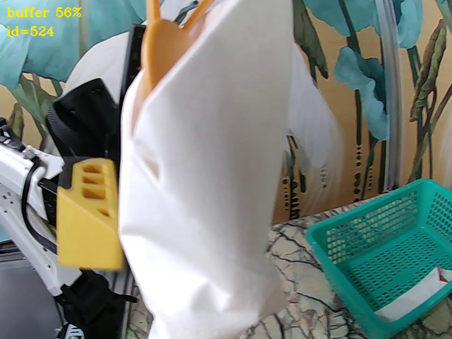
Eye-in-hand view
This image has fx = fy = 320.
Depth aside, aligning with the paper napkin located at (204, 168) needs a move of 0.2 cm to the right and 5.9 cm up.
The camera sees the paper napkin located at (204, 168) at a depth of 6.0 cm.
